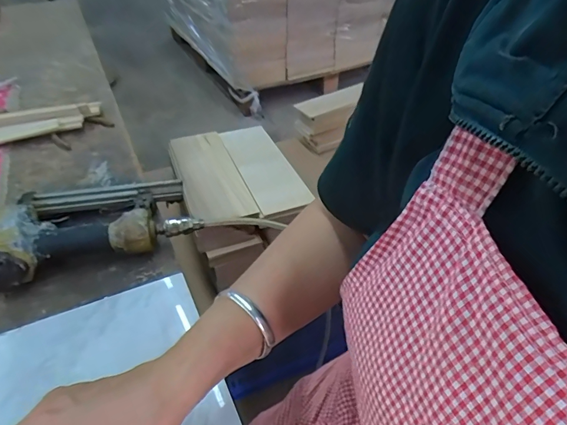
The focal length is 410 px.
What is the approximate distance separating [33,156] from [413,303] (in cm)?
68.0

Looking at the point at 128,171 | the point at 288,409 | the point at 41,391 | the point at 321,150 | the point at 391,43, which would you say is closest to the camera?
the point at 391,43

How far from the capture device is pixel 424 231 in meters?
0.190

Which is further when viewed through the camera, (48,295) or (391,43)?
(48,295)

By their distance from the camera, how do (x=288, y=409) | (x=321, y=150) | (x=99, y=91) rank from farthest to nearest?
(x=321, y=150), (x=99, y=91), (x=288, y=409)

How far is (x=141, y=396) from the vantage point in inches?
10.08

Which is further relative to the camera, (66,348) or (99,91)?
(99,91)

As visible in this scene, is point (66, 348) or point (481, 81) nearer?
point (481, 81)

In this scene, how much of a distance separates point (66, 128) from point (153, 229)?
346mm

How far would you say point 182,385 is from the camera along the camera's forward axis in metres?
0.263

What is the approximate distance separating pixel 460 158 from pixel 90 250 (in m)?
0.443

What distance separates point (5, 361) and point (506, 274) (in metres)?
0.441

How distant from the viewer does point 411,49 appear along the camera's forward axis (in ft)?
0.722

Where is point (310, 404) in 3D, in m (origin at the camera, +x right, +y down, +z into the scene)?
(0.029, 0.209, 0.442)

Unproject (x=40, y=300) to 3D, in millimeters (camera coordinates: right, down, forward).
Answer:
(-279, 101, 465)

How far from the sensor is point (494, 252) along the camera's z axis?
154 mm

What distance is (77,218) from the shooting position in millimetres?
531

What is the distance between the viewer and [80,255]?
0.485m

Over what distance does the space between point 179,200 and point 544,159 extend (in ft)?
1.624

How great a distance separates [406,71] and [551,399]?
6.59 inches

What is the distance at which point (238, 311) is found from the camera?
30.1 cm

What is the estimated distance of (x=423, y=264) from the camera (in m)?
0.186

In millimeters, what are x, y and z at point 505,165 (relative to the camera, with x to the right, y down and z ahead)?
(90, -19, 164)
